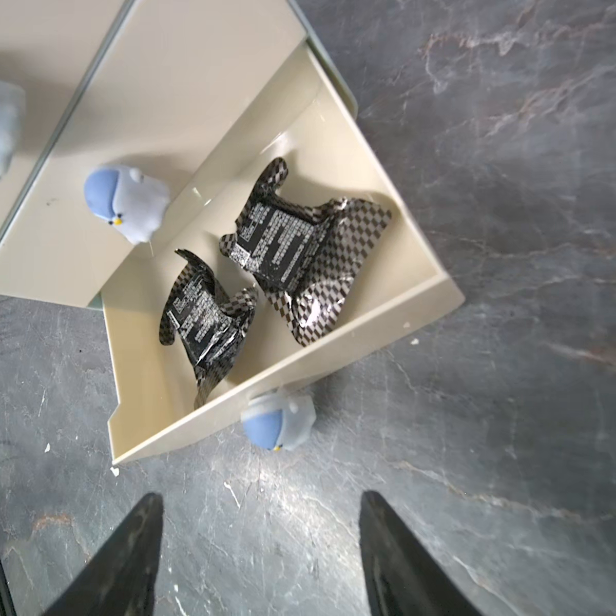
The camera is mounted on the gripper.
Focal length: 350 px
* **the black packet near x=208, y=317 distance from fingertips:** 111 mm
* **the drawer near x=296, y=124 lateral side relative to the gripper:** Right
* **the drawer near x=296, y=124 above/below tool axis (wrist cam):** Up: 86 mm
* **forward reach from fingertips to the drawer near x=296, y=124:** 153 mm
